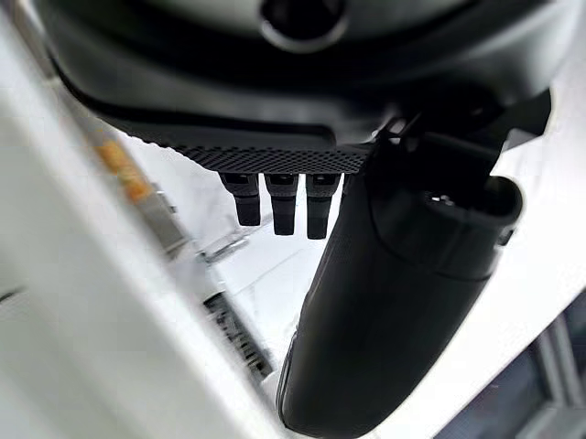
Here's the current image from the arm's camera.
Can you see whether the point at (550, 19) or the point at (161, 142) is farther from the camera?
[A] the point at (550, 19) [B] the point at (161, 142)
[B]
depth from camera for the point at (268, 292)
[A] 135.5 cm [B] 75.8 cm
[B]
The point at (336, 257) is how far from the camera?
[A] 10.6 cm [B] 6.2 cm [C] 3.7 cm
[B]
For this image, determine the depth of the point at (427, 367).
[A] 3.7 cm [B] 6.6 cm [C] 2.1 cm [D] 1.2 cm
[B]
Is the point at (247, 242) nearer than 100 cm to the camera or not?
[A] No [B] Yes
[B]
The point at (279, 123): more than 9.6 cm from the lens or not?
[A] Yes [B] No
[B]
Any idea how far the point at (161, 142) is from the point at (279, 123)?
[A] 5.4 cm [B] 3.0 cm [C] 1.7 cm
[B]
